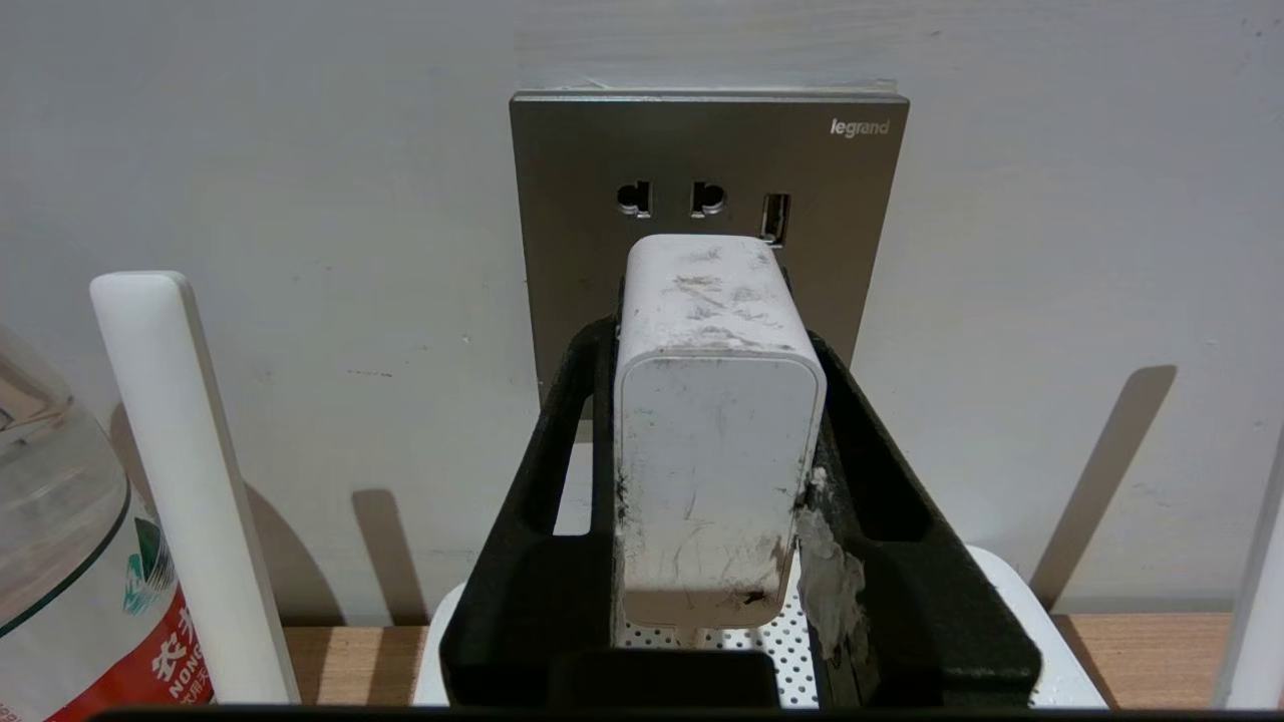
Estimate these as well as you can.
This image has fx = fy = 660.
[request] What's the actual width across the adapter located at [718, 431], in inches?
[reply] 1.2 inches
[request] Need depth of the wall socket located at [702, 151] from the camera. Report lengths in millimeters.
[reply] 152 millimeters
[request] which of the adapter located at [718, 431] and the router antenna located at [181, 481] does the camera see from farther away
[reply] the router antenna
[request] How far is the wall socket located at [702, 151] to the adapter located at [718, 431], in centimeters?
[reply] 8.3 centimeters
